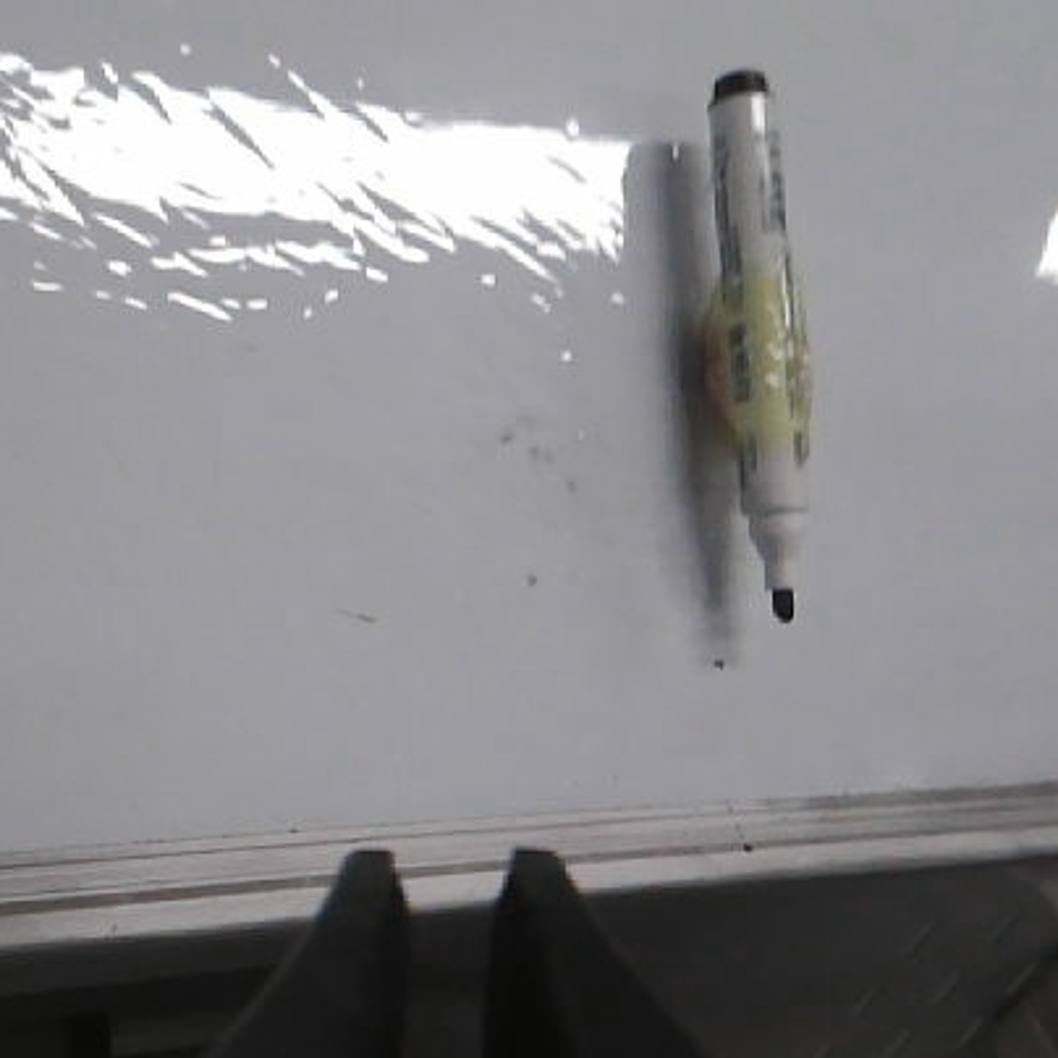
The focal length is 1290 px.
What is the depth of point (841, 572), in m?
0.33
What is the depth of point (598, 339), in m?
0.30
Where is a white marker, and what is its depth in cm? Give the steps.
Location: (758, 333)
Opposite edges: (738, 71), (776, 615)
Apparent size = √((776 - 738)² + (615 - 71)²) = 545 px
Real size ≈ 12.4 cm
Depth = focal length × real size / apparent size = 1290 × 12.4 / 545 = 29.4 cm
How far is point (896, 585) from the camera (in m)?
0.33
